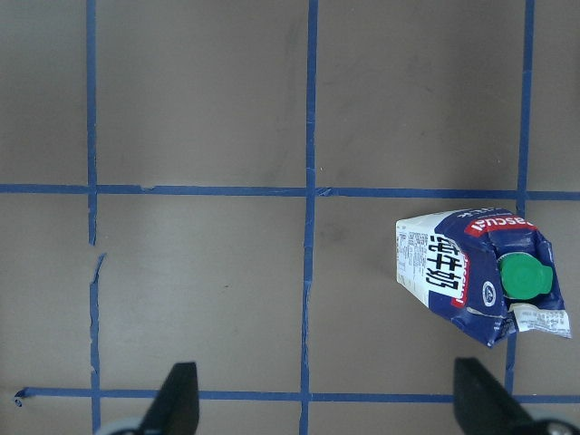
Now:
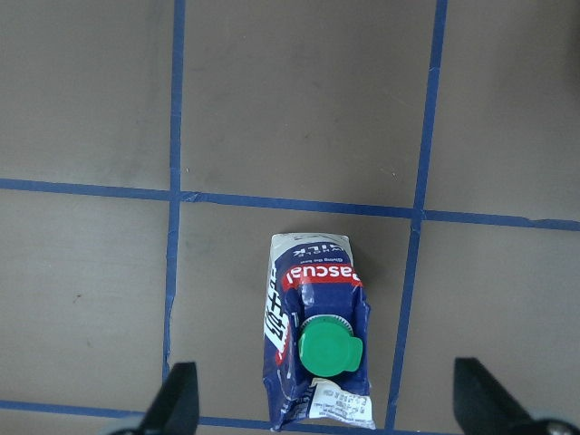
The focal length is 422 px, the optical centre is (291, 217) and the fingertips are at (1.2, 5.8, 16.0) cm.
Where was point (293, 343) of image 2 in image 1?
[496, 274]
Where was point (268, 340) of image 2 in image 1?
[437, 294]
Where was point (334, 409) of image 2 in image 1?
[538, 323]
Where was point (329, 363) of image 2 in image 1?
[528, 288]
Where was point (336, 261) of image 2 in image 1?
[508, 214]
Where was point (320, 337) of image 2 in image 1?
[518, 267]
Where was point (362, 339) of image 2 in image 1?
[552, 266]
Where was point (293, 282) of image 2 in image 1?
[482, 229]
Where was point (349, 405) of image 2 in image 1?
[548, 320]
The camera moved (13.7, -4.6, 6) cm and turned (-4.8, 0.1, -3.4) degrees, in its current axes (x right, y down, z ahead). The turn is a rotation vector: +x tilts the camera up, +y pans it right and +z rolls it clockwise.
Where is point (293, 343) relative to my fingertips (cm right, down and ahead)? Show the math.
Match in image 1: (496, 274)
Lens distortion: small
Without the rotation = (496, 274) rotated by (4.8, -0.1, 3.4) degrees = (491, 250)
Shift in x = 491 − 293 = 198 px
Pixels from centre = 491 − 291 = 200 px
Depth = (focal length × move right − pixels from centre × move ahead) ÷ shift = (422 × 13.7 − 200 × 6) ÷ 198 = (5781.4 − 1200) ÷ 198 = 4581.4 ÷ 198 = 23.1 cm
Right of the camera = (x − centre x) × depth ÷ focal length = (293 − 291) × 23.1 ÷ 422 = 0.1 cm
Down from the camera = (y − centre y) × depth ÷ focal length = (343 − 217) × 23.1 ÷ 422 = 6.9 cm
Offset = (right, down, depth) − fingertips = (0.1, 6.9, 23.1) − (1.2, 5.8, 16.0) = (-1.1, 1.1, 7.1) cm
Between the fingers? no
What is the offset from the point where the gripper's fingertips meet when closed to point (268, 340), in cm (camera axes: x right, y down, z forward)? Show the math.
Match in image 1: (437, 294)
Lens distortion: small
Without the rotation = (437, 294) rotated by (4.8, -0.1, 3.4) degrees = (431, 266)
Shift in x = 431 − 268 = 163 px
Pixels from centre = 431 − 291 = 140 px
Depth = (focal length × move right − pixels from centre × move ahead) ÷ shift = (422 × 13.7 − 140 × 6) ÷ 163 = (5781.4 − 840) ÷ 163 = 4941.4 ÷ 163 = 30.3 cm
Right of the camera = (x − centre x) × depth ÷ focal length = (268 − 291) × 30.3 ÷ 422 = -1.7 cm
Down from the camera = (y − centre y) × depth ÷ focal length = (340 − 217) × 30.3 ÷ 422 = 8.8 cm
Offset = (right, down, depth) − fingertips = (-1.7, 8.8, 30.3) − (1.2, 5.8, 16.0) = (-2.9, 3.0, 14.3) cm
Between the fingers? no
